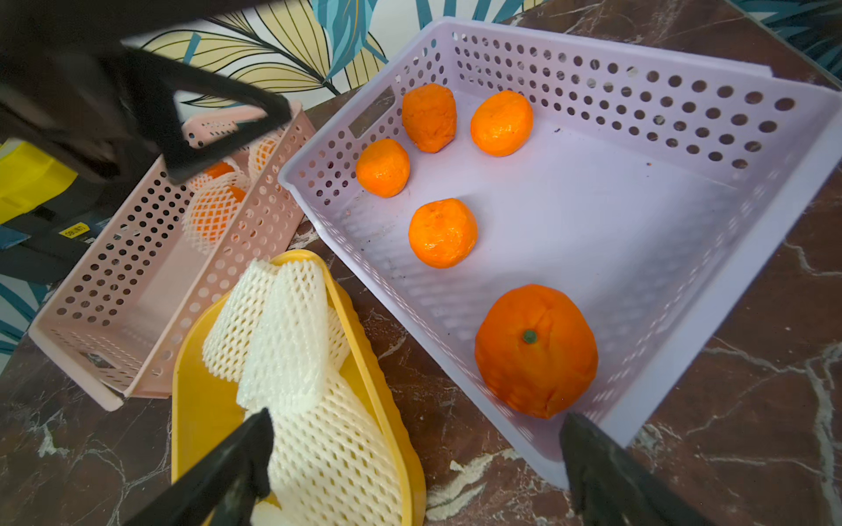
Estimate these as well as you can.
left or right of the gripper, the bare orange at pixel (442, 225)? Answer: right
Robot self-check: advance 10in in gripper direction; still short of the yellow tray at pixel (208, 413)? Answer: nope
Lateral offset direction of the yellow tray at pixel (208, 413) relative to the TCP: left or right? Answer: left
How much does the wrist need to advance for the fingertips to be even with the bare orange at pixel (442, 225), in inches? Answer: 7.0in
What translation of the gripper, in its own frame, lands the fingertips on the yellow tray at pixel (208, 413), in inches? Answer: 7.2in to the left, then 5.6in down, then 4.4in forward
